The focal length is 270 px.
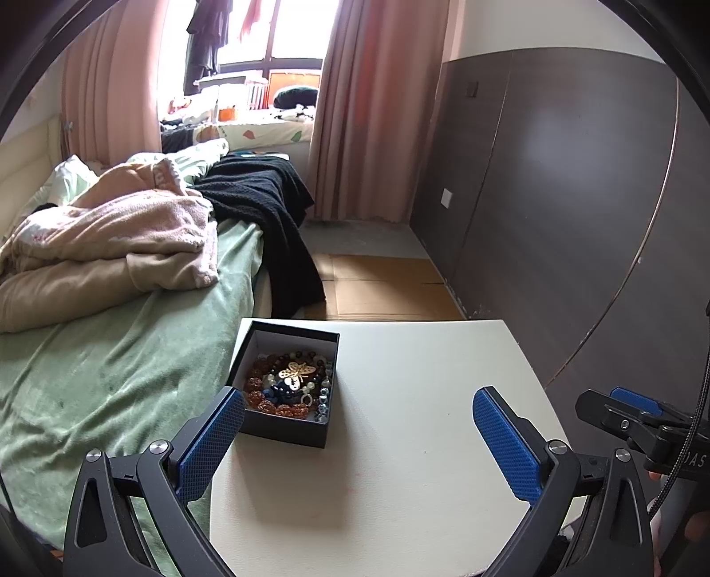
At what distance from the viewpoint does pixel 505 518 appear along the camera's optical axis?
19.7cm

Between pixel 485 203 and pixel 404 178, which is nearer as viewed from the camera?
pixel 485 203

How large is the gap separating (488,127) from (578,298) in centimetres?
79.4

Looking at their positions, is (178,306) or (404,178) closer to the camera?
(178,306)

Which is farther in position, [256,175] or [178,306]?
[256,175]

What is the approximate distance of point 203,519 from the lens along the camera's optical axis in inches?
6.73

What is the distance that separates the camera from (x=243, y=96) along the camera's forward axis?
1581 millimetres

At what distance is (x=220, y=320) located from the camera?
0.375 metres

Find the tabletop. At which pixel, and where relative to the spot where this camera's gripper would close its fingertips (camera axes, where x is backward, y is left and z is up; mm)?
(422, 421), offset (-163, -76, -96)

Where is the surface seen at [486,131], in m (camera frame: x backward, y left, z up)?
(-0.886, -0.546, 0.753)

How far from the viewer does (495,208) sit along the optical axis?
91.2 cm

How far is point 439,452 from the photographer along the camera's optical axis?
0.866ft

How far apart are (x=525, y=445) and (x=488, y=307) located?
1.027 m

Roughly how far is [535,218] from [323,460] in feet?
2.907

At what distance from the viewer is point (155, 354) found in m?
0.297

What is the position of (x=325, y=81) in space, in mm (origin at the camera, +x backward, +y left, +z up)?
(-1039, 163, 1173)

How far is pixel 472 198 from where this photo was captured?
1.057 metres

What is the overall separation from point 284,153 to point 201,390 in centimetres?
151.3
